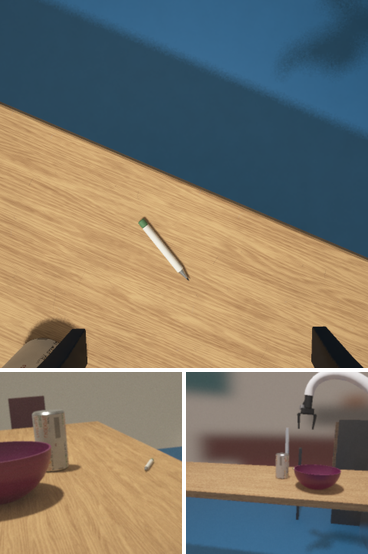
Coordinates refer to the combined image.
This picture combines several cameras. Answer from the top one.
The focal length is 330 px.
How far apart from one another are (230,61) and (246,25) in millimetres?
145

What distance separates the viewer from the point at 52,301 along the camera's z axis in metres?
0.39

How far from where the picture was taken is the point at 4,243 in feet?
1.28

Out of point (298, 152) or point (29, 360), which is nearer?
point (29, 360)

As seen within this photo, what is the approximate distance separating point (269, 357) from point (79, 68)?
125.1cm

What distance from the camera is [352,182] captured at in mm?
1257

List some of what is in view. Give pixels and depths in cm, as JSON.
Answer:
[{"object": "pen", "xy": [163, 248], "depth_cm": 36.5}]

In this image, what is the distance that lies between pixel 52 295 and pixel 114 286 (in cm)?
7.4

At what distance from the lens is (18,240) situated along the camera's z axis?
38.7cm

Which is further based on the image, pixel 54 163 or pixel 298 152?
pixel 298 152

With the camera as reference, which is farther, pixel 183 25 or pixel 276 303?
pixel 183 25

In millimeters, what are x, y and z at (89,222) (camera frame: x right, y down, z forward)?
(-107, 43, 378)

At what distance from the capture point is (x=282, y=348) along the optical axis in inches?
14.64

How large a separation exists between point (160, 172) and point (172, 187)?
0.02 meters

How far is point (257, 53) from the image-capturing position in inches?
49.12

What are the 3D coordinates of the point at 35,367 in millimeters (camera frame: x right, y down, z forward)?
(-151, 187, 344)

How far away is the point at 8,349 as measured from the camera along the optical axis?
15.76 inches

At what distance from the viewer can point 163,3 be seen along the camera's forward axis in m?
1.26
